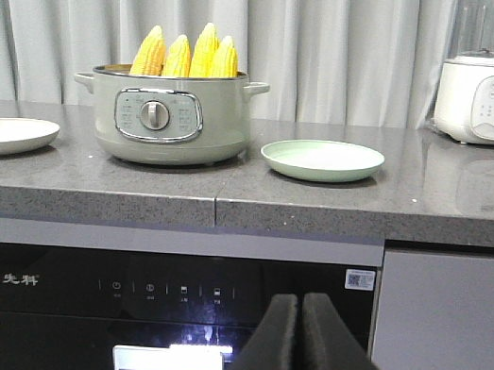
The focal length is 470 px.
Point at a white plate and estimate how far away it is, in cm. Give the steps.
Location: (319, 160)
Edge pixels: (266, 160), (383, 160)
Apparent span = 383 − 266 = 117 px
Physical span ≈ 18.5 cm
Distance = focal length × physical span ÷ apparent span = 470 × 18.5 ÷ 117 = 74.3 cm
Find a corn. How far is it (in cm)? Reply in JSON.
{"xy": [152, 51], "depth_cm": 79.6}
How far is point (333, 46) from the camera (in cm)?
113.7
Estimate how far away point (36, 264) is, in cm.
65.8
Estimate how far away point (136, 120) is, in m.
0.656
